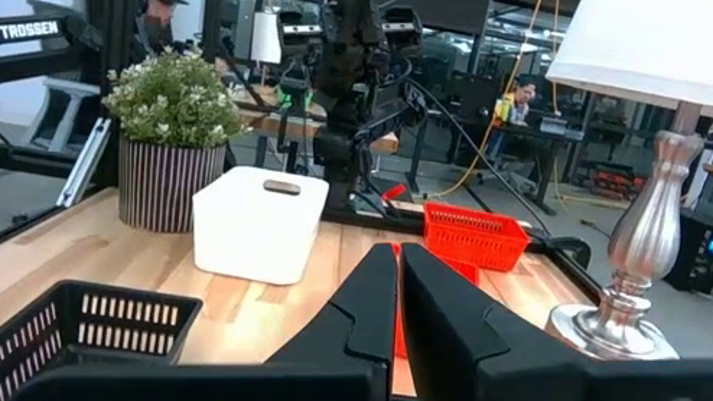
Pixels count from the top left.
[request] Who is nearer to the camera, point column 709, row 170 or the plant at column 173, row 133?
A) the plant at column 173, row 133
B) point column 709, row 170
[reply] A
[request] Between point column 163, row 179 and point column 694, row 307, which is nearer the lens?
A) point column 694, row 307
B) point column 163, row 179
[reply] B
[request] Say whether point column 631, row 316 sits closer to the lens than point column 710, row 243 does.
A) Yes
B) No
[reply] A
[request] From where this photo was taken, how far away is point column 399, row 42?
A) 0.62 meters
B) 0.15 meters
C) 1.26 meters
D) 0.30 meters
[reply] A
[request] camera to point column 655, row 313 distance pls
A) 2.72 meters
B) 4.27 meters
[reply] A
[request] how far is it point column 710, row 243 to the plant at column 173, row 133
A) 3.62 meters
B) 6.36 meters
[reply] A
